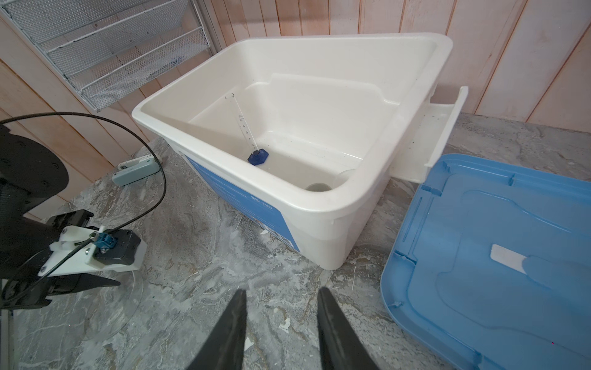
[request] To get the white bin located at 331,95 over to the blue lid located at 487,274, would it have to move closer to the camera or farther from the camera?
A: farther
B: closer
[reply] B
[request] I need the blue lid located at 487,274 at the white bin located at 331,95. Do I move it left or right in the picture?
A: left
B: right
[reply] A
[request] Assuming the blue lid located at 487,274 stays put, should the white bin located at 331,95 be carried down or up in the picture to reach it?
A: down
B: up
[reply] A
